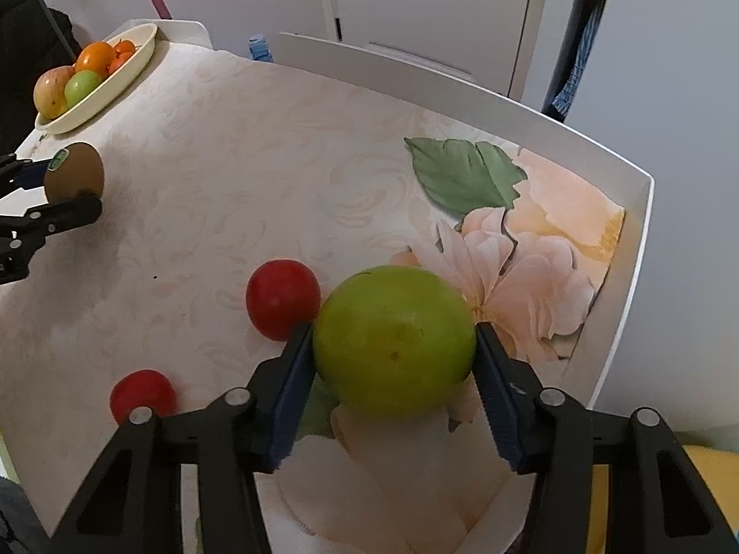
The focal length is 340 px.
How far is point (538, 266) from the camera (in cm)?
14.7
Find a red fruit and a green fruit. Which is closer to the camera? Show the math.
Red fruit: pixel (283, 290), depth ≈ 12.3 cm
Green fruit: pixel (395, 332), depth ≈ 8.9 cm
Comparison: 8.9 < 12.3
Closer to the camera: green fruit
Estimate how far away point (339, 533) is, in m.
0.095
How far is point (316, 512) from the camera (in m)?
0.100
